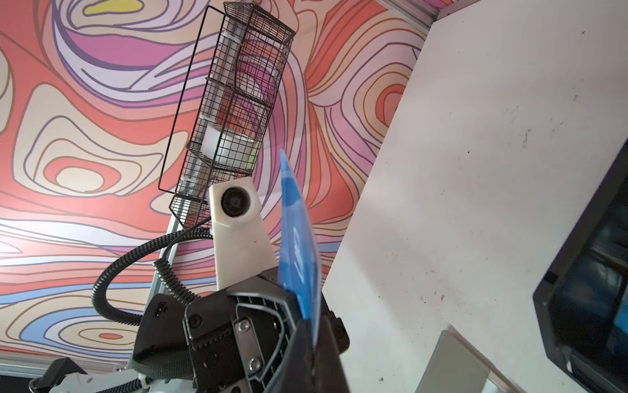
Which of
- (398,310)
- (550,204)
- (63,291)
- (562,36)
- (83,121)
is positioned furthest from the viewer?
(63,291)

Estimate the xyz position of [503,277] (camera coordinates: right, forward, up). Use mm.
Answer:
(197, 270, -78)

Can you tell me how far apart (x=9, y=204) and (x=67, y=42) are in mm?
328

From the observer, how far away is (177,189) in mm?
561

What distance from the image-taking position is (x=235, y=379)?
0.170 m

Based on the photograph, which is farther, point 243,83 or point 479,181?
point 243,83

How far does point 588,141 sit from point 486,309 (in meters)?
0.178

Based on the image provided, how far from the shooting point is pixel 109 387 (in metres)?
0.283

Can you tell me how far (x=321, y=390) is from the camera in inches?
2.53

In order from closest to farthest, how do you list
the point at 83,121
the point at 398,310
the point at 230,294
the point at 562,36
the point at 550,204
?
the point at 230,294 → the point at 550,204 → the point at 562,36 → the point at 398,310 → the point at 83,121

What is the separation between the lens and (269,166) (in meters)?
0.614

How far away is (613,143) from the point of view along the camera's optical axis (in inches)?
8.56

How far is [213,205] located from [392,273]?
334 millimetres

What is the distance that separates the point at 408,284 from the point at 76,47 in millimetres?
696

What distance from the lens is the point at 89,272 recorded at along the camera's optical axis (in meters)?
0.594

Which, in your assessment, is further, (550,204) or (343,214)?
(343,214)

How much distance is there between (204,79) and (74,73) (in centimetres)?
22.9

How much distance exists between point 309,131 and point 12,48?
21.88 inches

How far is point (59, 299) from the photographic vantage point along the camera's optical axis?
23.62 inches

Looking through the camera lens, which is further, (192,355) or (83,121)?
(83,121)

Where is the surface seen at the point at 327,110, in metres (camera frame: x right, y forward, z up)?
(0.030, 0.600, 0.190)

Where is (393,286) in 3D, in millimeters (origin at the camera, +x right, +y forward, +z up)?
(127, 417, -133)

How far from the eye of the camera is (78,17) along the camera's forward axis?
45.2 centimetres
